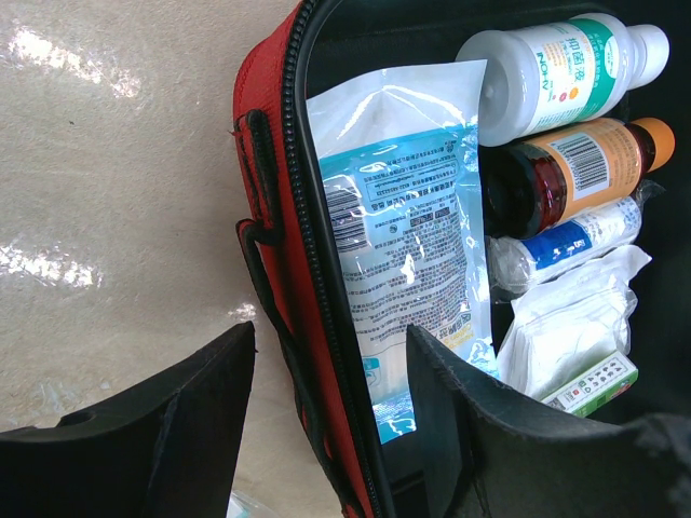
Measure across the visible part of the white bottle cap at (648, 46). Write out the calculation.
Physical size ~ 2.5 cm
Endpoints: (648, 25), (648, 83)
Apparent size = 83 - 25 = 58 px
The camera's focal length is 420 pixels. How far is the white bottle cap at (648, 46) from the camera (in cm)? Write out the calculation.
Depth = focal length * physical size / apparent size = 420 * 2.5 / 58 = 18.1 cm
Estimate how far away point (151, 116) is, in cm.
16.0
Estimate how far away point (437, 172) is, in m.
0.18
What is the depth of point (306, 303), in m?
0.12
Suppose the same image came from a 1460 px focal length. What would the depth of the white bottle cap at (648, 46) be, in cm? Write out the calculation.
Depth = focal length * physical size / apparent size = 1460 * 2.5 / 58 = 62.9 cm
